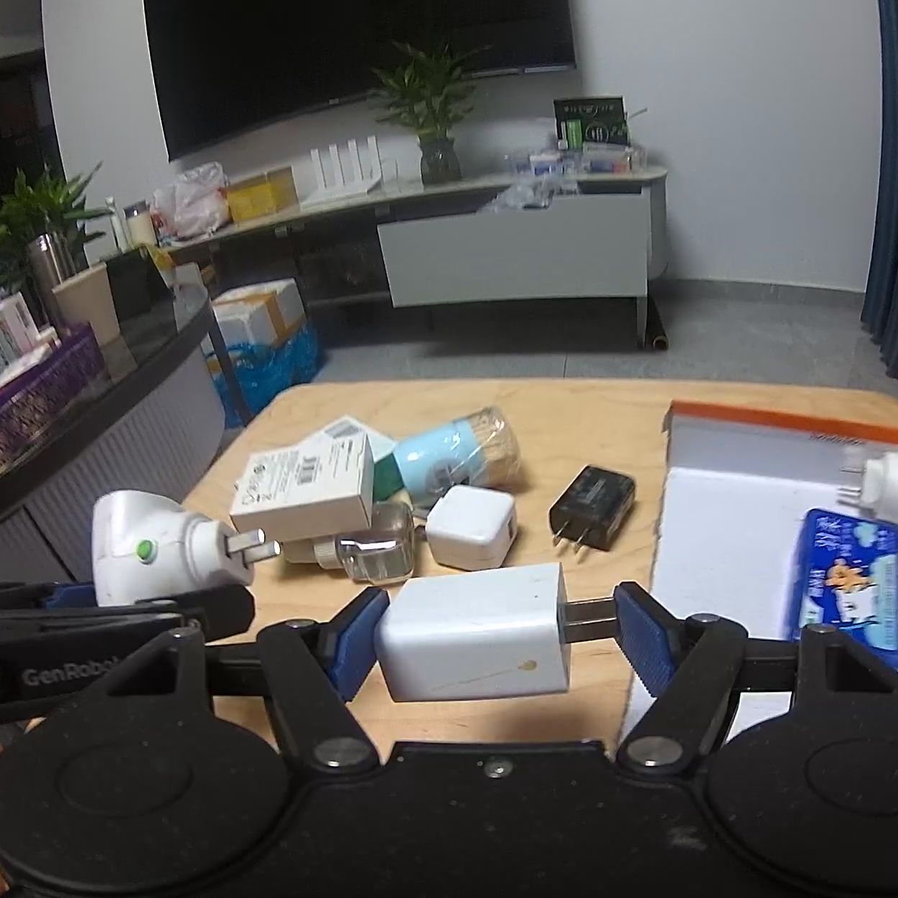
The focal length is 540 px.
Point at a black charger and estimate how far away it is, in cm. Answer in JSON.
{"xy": [592, 515], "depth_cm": 28.7}
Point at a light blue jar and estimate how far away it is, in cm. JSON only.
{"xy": [456, 454], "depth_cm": 31.6}
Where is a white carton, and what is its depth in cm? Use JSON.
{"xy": [312, 486], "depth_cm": 27.5}
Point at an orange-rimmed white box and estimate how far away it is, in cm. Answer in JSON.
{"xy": [725, 540], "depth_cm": 28.3}
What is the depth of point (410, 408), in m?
0.445
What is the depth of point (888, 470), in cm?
25.1
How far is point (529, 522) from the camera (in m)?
0.319
